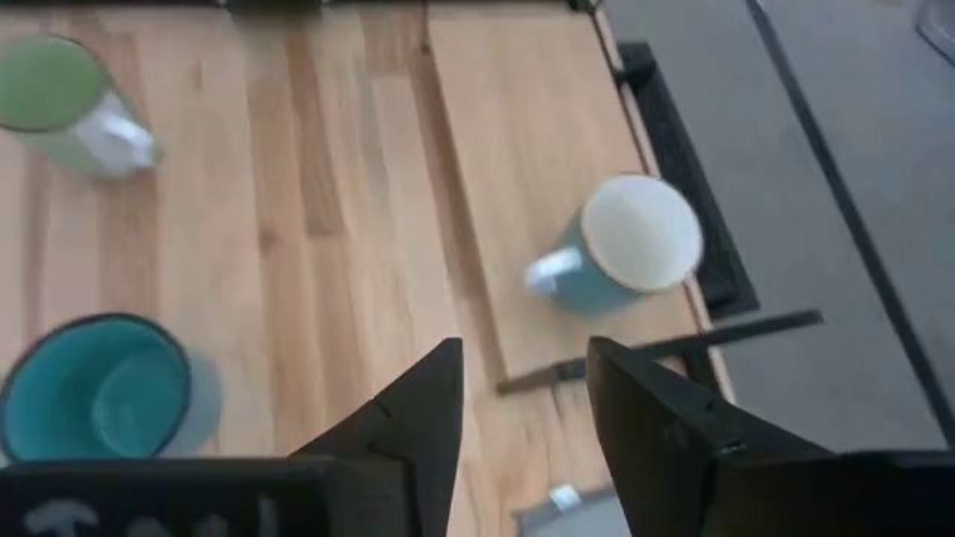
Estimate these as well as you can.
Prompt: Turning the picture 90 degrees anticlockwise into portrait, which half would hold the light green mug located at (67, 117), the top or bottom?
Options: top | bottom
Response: bottom

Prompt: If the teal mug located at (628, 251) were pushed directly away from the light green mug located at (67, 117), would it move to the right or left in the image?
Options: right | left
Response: right

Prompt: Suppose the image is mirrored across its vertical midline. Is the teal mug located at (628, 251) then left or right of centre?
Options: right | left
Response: left

